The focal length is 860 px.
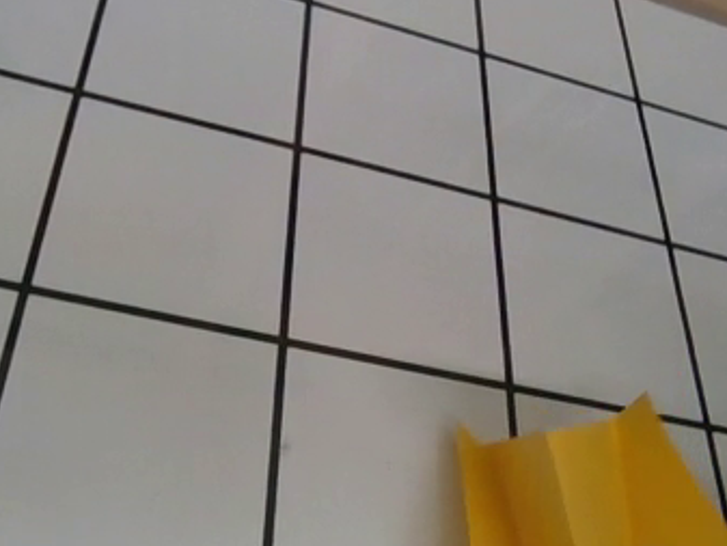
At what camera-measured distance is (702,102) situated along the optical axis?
1.725 feet

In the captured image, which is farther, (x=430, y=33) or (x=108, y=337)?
(x=430, y=33)

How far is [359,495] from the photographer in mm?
313

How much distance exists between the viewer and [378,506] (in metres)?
0.314

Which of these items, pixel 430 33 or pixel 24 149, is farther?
pixel 430 33

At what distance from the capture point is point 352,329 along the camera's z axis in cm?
34.9

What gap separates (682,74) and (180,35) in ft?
1.022

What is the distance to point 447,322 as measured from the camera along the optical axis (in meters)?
0.369

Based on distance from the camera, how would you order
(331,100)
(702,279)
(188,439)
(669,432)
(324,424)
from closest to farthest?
(188,439)
(324,424)
(669,432)
(331,100)
(702,279)

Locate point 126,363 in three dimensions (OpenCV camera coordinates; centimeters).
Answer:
(-8.7, 3.3, 30.5)

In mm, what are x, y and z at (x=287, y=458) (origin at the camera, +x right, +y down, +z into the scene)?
(-28, 68, 310)

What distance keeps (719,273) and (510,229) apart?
0.121 metres

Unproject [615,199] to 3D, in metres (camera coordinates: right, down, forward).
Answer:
(0.129, -0.038, 0.451)

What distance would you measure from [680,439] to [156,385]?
9.06 inches

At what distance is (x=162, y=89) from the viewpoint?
377mm

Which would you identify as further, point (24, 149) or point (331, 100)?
point (331, 100)

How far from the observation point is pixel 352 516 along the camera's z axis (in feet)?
1.009

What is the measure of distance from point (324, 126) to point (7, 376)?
18.8cm

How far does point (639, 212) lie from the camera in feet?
1.485

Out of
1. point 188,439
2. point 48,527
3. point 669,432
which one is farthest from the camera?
point 669,432

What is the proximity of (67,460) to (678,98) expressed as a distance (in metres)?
0.408

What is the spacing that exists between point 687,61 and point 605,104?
92 mm

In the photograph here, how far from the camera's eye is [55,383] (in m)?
0.291
